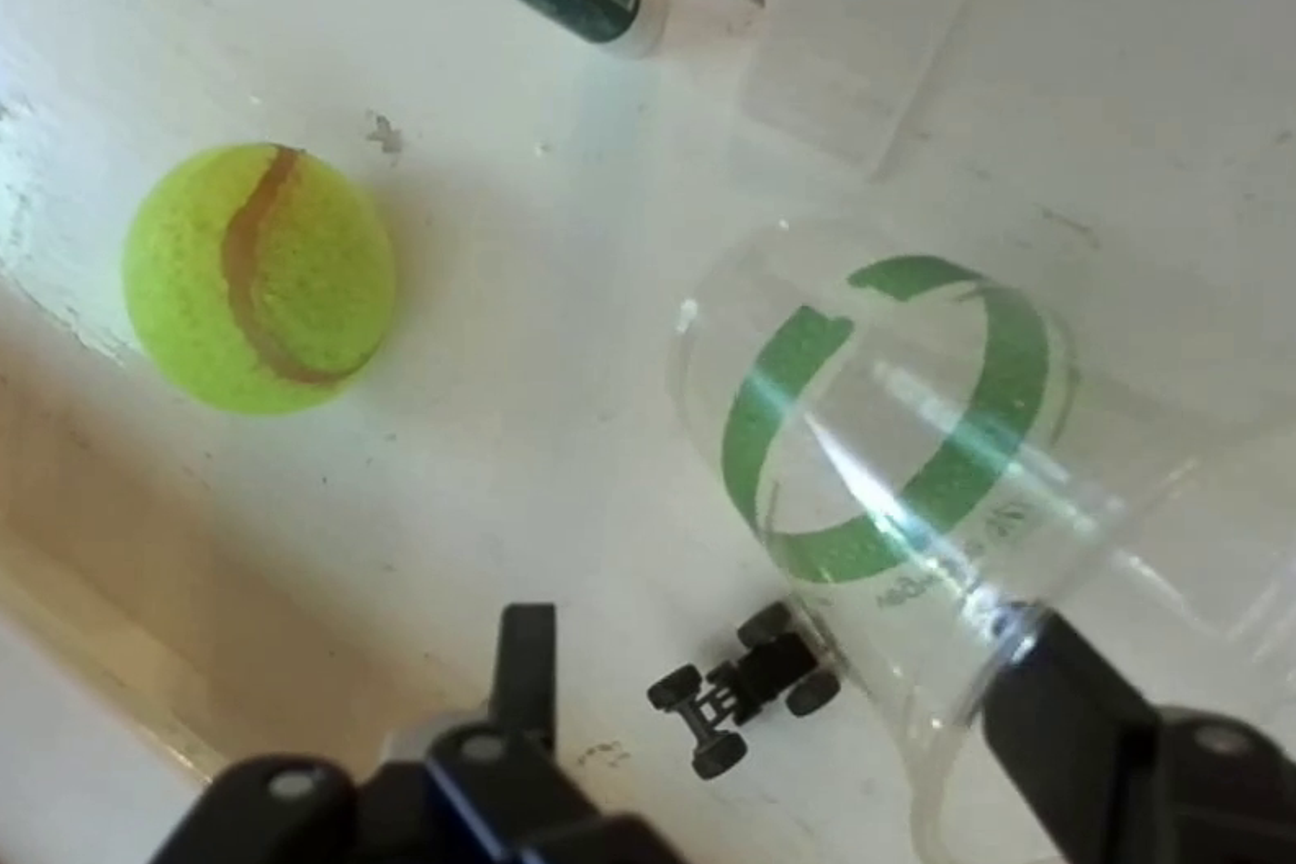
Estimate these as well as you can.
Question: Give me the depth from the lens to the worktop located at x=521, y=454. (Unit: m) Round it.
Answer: Roughly 0.30 m.

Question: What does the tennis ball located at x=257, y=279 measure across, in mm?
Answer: I'd estimate 61 mm.

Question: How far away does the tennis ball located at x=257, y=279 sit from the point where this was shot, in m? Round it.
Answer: The depth is 0.26 m.

